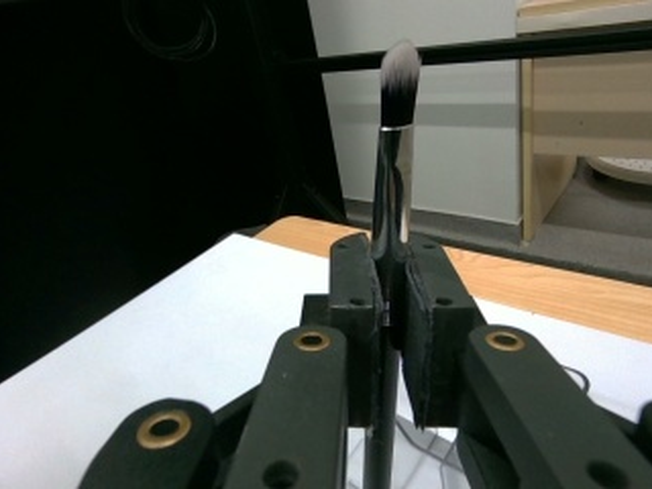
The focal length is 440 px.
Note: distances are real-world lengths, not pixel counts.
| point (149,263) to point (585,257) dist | 138 centimeters |
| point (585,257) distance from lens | 136 centimeters |
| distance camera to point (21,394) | 42 centimeters |
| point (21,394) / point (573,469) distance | 50 centimeters |
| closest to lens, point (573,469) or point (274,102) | Point (573,469) |
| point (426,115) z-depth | 146 centimeters |
